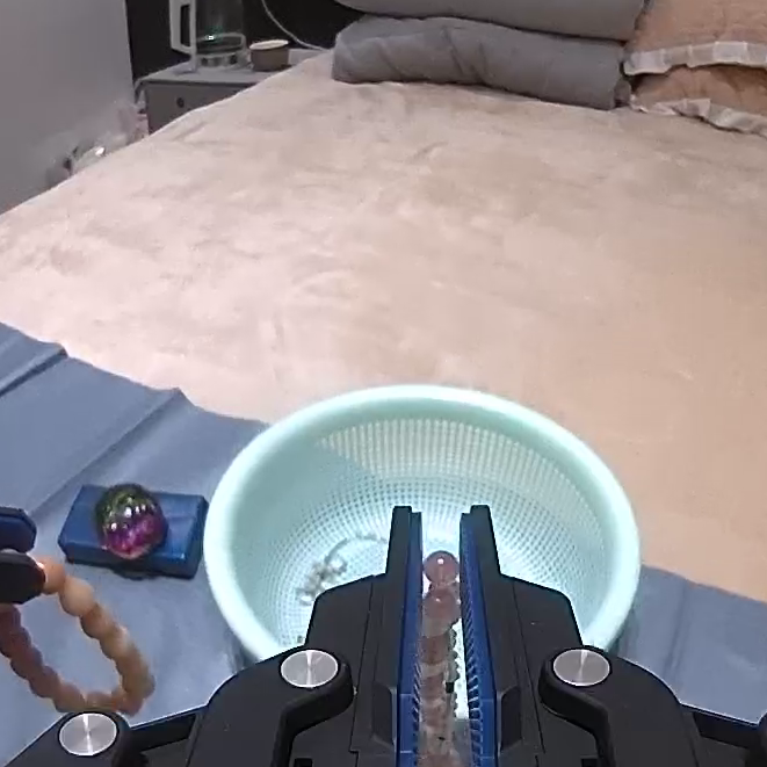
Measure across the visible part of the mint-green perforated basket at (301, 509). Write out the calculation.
True span ≈ 20.6 cm
Edge pixels: (207, 526), (631, 512)
Span in the image = √((631 - 207)² + (526 - 512)²) = 424 px
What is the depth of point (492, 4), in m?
1.23
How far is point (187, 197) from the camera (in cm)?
85.7
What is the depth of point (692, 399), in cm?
52.5
